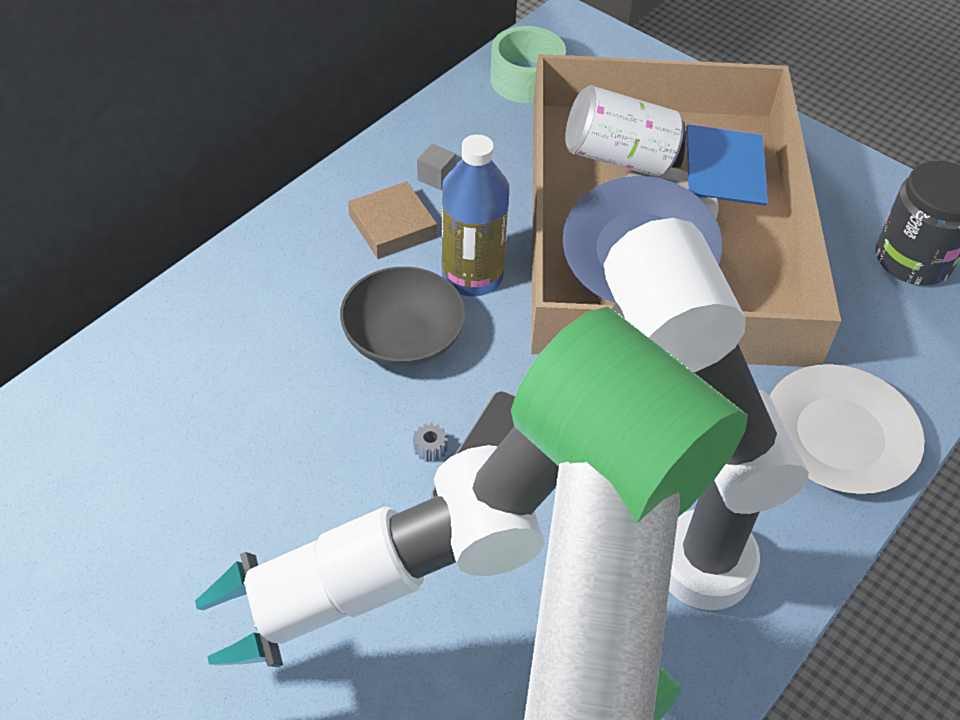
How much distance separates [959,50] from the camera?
2.702m

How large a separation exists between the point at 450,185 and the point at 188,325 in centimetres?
31.2

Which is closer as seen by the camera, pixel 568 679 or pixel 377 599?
pixel 568 679

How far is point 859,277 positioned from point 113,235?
0.826m

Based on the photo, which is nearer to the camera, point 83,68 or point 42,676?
point 42,676

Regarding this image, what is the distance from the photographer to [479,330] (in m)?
1.206

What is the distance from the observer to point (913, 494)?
3.601 ft

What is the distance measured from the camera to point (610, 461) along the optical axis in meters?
0.470

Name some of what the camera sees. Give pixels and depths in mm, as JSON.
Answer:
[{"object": "can", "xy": [624, 131], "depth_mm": 1216}, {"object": "jar", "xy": [923, 226], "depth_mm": 1199}]

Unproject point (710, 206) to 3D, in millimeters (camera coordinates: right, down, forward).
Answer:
(252, -168, 1259)

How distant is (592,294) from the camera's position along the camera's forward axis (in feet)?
4.064

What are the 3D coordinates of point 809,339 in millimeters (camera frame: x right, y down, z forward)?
(330, -21, 1155)

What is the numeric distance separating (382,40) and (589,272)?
0.482 m

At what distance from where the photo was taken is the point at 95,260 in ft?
4.175

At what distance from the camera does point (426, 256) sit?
4.165 feet

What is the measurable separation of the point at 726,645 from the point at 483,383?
34.9cm

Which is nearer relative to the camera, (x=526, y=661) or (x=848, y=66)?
(x=526, y=661)

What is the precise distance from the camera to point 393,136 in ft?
4.562
